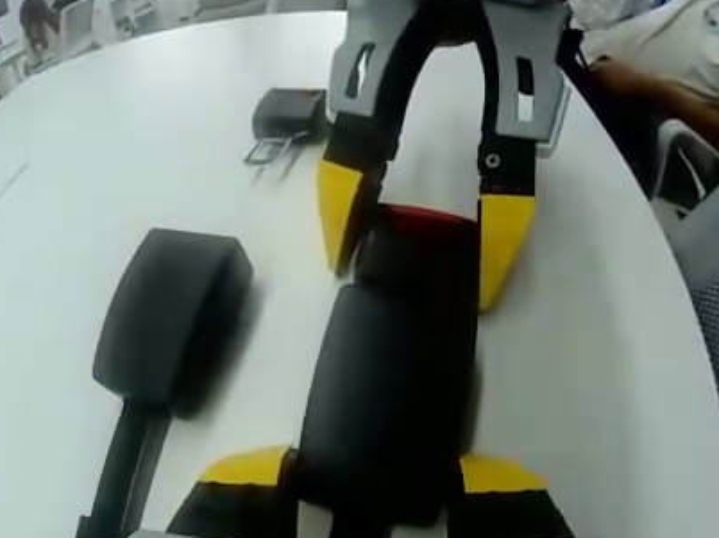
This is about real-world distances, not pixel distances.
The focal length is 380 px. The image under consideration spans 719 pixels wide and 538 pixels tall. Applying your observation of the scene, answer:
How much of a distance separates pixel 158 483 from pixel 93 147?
286mm

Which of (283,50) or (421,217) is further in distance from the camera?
(283,50)

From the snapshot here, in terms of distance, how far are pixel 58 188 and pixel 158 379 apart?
222 millimetres

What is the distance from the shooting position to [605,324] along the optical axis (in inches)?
6.03

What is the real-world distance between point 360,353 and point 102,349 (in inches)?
4.03

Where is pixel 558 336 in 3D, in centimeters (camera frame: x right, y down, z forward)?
(8.8, 3.0, 15.0)

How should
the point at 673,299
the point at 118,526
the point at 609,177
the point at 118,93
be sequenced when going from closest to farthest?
the point at 118,526 → the point at 673,299 → the point at 609,177 → the point at 118,93

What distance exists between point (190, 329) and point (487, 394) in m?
0.114

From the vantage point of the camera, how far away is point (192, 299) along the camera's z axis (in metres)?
0.133

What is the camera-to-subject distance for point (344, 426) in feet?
0.328

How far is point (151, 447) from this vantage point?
117 millimetres

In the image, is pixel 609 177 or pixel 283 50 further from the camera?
pixel 283 50

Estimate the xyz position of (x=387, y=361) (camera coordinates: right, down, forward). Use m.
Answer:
(0.008, 0.028, 0.110)

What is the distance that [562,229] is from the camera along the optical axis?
0.633ft

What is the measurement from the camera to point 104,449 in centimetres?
11.5

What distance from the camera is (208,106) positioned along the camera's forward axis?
288mm

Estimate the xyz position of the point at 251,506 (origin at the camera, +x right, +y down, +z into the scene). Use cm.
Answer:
(-2.5, 5.5, 7.3)

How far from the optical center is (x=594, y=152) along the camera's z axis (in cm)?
25.0

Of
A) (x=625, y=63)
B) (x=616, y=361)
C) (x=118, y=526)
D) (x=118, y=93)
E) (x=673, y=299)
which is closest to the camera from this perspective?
(x=118, y=526)

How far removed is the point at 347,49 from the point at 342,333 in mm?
123

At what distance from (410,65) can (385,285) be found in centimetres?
10.2

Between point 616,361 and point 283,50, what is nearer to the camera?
point 616,361

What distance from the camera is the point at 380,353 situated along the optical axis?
0.112 metres
